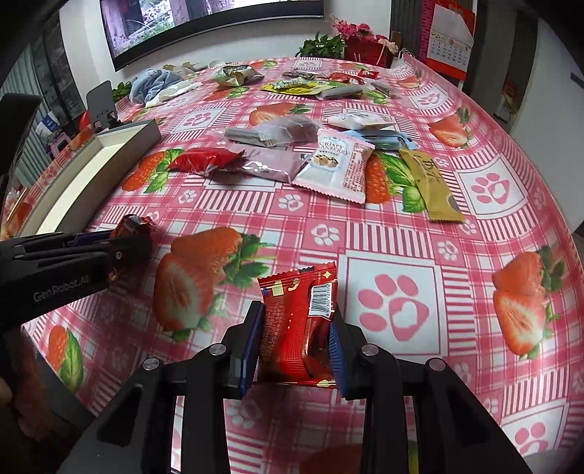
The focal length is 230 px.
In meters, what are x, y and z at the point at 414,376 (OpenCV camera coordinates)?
(0.043, 0.045, 0.062)

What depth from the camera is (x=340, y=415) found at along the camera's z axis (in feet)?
0.307

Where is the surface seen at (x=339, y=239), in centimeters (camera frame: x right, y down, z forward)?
(3.1, -0.8, 15.4)

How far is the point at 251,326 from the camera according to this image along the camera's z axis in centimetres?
8.9

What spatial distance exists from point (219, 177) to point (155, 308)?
0.428 feet

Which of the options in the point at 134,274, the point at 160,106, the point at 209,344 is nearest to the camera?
the point at 209,344

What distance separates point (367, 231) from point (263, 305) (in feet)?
0.306

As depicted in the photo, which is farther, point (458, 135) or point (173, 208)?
point (458, 135)

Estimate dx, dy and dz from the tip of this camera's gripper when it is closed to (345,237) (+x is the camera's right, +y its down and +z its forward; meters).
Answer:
(0.035, -0.045, 0.026)

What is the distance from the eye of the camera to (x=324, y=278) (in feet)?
0.361

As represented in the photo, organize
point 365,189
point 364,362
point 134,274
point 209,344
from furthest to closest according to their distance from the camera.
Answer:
point 365,189
point 134,274
point 209,344
point 364,362

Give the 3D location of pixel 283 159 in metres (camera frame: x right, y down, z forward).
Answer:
(-0.010, -0.077, 0.183)

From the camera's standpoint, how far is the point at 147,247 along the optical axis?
145 millimetres

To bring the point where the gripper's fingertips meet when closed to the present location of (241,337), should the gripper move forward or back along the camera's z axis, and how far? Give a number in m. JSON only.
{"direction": "back", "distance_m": 0.047}

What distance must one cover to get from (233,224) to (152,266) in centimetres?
7.2

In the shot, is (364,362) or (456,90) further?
(456,90)

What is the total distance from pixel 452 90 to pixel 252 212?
14.10 inches

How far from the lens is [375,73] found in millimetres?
371

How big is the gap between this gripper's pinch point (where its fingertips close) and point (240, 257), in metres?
0.053

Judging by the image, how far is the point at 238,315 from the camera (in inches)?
5.06

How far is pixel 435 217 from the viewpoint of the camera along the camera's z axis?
153mm

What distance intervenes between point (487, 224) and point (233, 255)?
0.220m

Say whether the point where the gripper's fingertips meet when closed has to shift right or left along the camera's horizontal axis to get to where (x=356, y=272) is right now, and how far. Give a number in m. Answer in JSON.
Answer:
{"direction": "right", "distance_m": 0.038}

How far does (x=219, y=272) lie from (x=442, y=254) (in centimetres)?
16.1

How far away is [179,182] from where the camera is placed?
0.200m

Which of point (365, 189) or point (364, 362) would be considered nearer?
point (364, 362)

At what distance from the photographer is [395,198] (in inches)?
6.82
